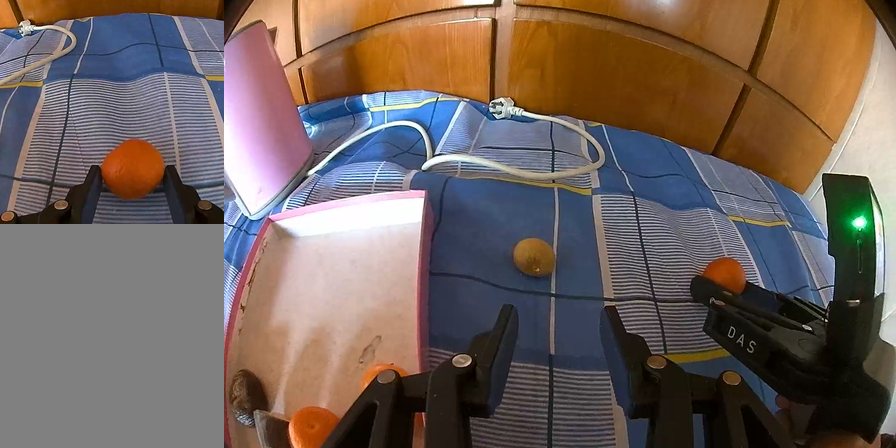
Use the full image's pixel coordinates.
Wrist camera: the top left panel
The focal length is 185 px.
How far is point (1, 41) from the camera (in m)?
0.26
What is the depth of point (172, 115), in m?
0.15
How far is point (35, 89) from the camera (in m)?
0.18
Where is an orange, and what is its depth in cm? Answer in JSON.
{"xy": [132, 168], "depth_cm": 9.7}
